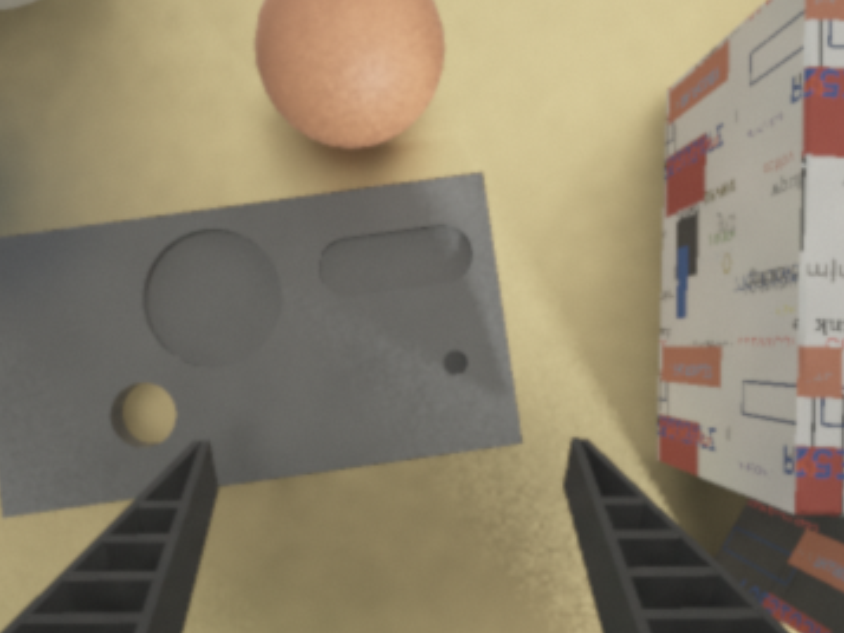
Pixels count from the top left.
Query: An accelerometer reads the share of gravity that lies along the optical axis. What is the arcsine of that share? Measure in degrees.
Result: 86
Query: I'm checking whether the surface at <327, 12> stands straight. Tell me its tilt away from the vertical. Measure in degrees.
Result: 80
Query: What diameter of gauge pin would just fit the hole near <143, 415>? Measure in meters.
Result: 0.016
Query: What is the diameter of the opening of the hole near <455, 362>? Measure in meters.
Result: 0.006
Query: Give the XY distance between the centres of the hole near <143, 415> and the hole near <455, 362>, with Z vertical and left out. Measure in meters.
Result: 0.076
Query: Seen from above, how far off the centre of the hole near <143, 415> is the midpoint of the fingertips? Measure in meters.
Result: 0.060
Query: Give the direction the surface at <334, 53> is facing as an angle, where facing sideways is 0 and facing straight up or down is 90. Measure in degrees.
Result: 65
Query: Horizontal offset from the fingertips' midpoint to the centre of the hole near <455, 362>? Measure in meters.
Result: 0.027
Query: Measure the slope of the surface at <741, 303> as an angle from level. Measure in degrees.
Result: 90
